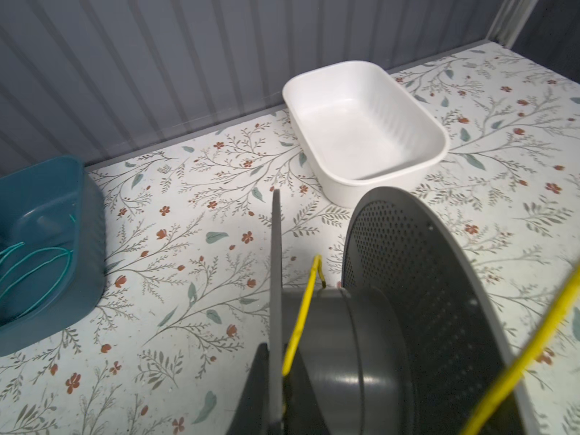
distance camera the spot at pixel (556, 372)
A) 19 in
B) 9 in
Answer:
B
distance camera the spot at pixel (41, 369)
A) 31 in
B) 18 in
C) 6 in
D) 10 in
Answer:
D
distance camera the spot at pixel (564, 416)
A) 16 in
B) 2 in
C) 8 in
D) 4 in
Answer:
C
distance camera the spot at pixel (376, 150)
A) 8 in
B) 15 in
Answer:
B
